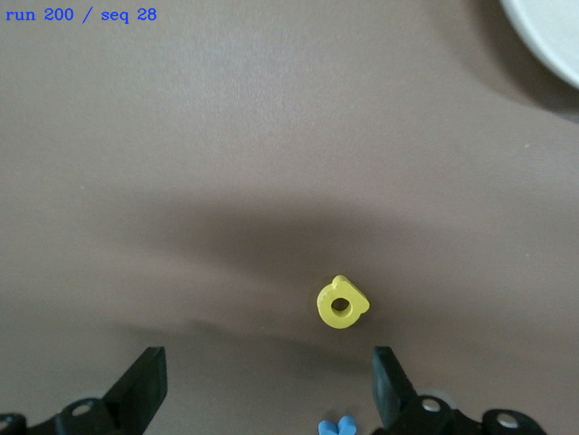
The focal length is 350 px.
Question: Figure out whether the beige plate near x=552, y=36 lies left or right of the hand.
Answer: right

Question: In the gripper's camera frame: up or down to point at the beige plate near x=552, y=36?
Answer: up

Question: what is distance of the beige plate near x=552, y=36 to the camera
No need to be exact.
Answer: about 0.17 m

